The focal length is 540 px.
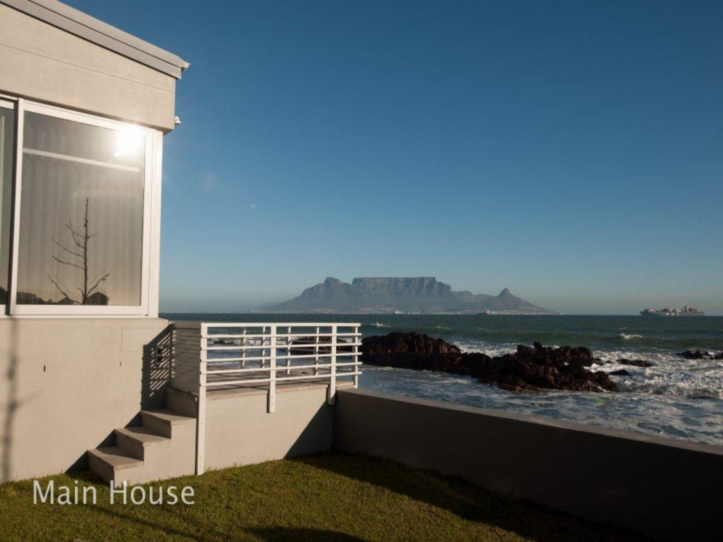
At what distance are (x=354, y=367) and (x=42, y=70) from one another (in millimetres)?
5280

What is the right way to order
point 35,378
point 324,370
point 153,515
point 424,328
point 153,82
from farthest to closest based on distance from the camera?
point 424,328, point 324,370, point 153,82, point 35,378, point 153,515

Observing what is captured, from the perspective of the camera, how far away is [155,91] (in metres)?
6.50

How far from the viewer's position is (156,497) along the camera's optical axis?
488 centimetres

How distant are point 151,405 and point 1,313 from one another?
72.0 inches

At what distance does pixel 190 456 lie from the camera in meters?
5.62

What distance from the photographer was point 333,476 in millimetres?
5793

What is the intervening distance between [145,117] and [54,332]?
105 inches

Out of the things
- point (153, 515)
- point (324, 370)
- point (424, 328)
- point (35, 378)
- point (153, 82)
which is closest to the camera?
point (153, 515)

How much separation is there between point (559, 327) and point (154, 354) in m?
61.9

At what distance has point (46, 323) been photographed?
5.43 meters

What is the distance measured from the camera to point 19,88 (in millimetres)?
5457

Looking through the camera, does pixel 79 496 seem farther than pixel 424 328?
No

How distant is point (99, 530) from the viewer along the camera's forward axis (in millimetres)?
4070

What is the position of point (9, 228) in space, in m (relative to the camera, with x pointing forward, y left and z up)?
(5.52, 3.61, 0.43)

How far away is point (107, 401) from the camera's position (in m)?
5.82

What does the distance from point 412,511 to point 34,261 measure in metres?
4.58

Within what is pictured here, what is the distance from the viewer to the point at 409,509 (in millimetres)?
4812

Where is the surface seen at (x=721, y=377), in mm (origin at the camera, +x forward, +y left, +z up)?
(21422, -14323, -4247)

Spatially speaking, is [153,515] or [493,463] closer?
[153,515]

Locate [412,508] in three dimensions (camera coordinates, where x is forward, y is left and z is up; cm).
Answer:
(482, -45, -213)

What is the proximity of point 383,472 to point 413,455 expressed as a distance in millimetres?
403

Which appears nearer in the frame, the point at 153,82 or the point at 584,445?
the point at 584,445
